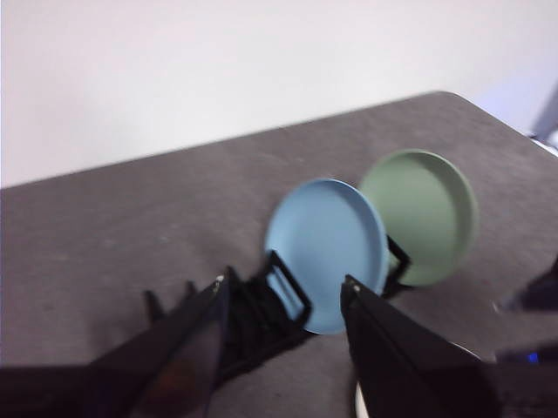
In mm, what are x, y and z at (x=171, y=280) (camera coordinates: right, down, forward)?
(-170, 106, 590)

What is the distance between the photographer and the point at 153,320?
46.6cm

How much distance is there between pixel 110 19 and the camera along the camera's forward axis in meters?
0.61

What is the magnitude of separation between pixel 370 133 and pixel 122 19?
56.2 cm

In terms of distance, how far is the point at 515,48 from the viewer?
47.18 inches

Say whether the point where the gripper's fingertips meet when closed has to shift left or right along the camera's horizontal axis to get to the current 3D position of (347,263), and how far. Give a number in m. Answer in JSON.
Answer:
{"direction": "right", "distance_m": 0.079}

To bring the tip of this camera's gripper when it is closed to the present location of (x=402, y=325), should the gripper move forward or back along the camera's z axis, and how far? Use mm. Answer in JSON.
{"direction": "back", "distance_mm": 38}

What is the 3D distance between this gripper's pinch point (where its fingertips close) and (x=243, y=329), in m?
0.41

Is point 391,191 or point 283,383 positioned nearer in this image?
point 283,383

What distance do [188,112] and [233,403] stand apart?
54.6 centimetres

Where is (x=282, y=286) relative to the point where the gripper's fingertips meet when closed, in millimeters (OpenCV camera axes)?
(-5, 84, 436)

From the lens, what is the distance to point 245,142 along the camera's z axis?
872 millimetres

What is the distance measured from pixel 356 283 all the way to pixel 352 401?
42.4 cm

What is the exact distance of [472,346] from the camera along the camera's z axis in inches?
21.87

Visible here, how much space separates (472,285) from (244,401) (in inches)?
15.64

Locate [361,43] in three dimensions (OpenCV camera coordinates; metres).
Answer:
(0.170, -0.374, 0.895)

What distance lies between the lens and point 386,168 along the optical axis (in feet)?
2.00

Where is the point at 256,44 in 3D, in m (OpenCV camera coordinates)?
(-0.056, -0.319, 0.766)

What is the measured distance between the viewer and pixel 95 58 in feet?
2.09

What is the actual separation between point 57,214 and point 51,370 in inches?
27.54

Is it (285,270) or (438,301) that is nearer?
(285,270)

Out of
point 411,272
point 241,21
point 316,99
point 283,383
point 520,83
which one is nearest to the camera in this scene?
point 283,383

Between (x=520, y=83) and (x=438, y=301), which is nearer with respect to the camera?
(x=438, y=301)

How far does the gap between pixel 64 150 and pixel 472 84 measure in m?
1.11

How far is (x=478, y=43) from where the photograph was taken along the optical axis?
1.09 metres

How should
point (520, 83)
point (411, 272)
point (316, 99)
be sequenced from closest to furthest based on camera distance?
point (411, 272)
point (316, 99)
point (520, 83)

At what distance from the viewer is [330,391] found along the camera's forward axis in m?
0.49
